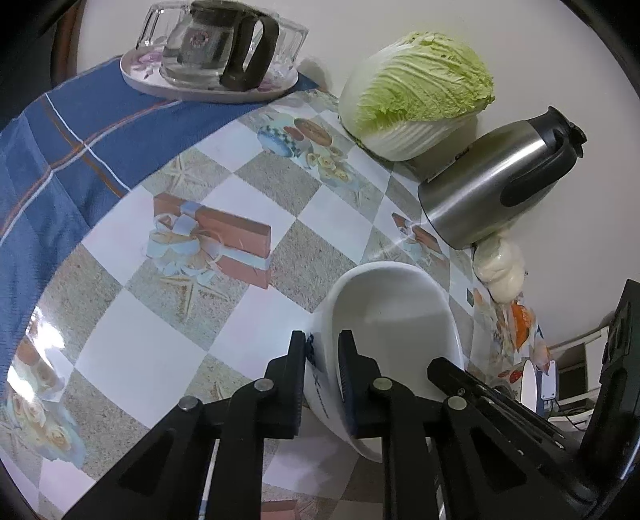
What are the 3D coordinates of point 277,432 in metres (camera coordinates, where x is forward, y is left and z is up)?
(0.065, 0.013, -0.049)

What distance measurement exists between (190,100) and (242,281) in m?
0.211

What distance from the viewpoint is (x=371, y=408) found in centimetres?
6.9

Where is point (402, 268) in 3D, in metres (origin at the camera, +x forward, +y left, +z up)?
(0.142, -0.050, 0.004)

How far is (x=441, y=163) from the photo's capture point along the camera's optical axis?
376 millimetres

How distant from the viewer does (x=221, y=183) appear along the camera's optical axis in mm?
173

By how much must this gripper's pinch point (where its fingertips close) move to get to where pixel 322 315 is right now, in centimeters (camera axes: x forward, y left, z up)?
(-2.7, -0.2, 1.8)

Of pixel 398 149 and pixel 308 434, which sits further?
pixel 398 149

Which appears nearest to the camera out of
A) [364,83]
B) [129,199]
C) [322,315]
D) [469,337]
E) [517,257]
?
[322,315]

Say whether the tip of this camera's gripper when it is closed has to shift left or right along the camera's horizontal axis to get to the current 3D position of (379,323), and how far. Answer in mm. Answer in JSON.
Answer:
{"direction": "right", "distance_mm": 44}

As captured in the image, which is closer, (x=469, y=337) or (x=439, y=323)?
(x=439, y=323)

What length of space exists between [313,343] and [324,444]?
0.091 metres

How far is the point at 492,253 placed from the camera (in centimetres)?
31.0

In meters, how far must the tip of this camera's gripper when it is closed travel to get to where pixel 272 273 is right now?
0.061

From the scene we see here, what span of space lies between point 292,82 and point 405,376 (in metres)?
0.377

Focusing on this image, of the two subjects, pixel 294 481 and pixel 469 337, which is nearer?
pixel 294 481

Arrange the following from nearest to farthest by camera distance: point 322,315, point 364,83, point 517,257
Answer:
point 322,315 < point 364,83 < point 517,257

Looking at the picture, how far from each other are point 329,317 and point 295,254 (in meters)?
0.091

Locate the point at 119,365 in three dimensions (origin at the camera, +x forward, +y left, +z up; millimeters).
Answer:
(97, 112, -51)

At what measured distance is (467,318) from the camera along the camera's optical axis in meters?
0.280

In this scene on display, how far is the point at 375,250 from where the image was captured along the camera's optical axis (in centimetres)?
23.1

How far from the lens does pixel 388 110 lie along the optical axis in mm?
220

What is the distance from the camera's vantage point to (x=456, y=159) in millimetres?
281

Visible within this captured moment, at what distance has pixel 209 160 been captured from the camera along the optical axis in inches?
6.85

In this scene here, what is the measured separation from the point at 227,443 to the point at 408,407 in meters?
0.054

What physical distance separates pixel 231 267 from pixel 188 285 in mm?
32

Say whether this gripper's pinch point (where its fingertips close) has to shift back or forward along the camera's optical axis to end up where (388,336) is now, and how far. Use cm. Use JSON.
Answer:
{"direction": "forward", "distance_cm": 4.2}
